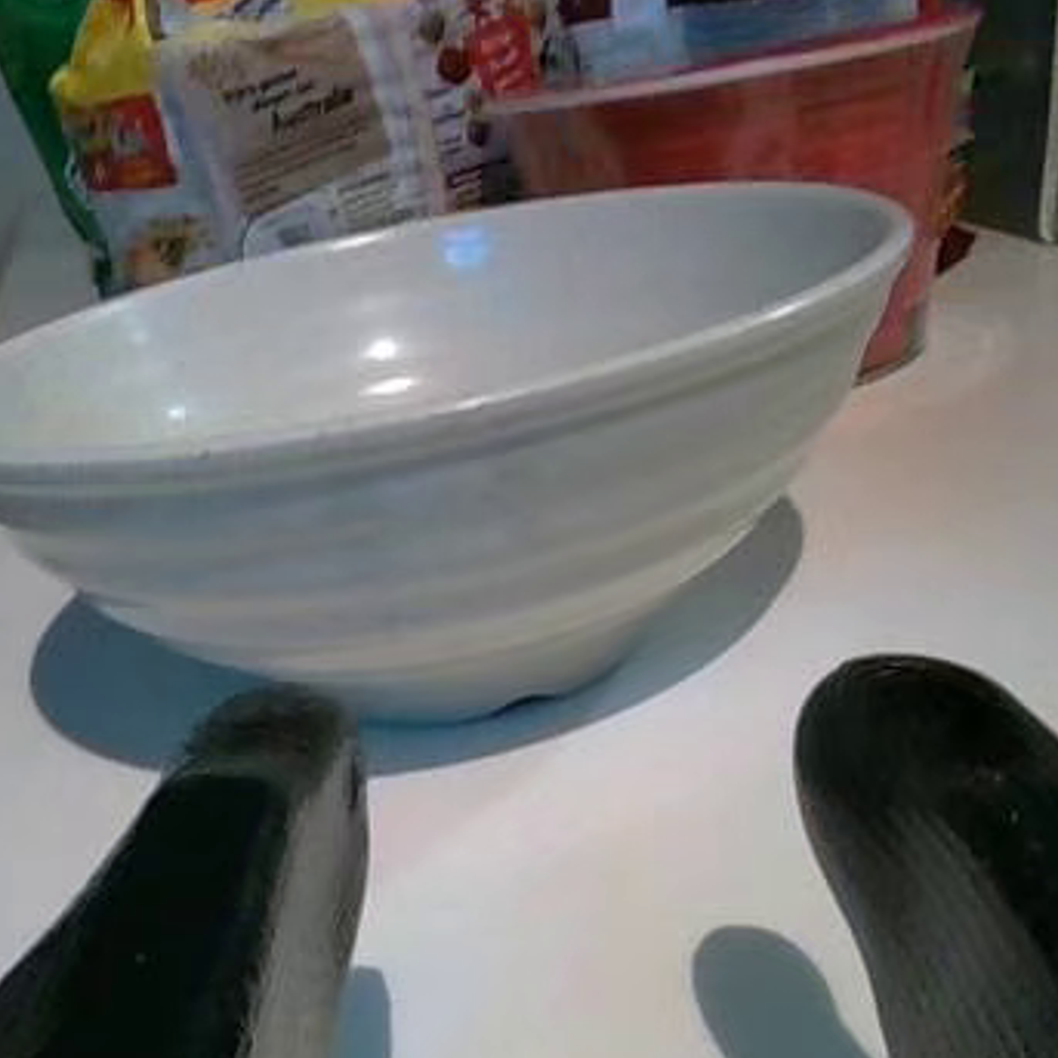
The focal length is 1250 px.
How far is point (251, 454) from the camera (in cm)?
13.7
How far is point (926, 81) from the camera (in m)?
0.31
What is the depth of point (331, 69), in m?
0.35
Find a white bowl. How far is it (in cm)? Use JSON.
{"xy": [405, 470], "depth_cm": 14.0}
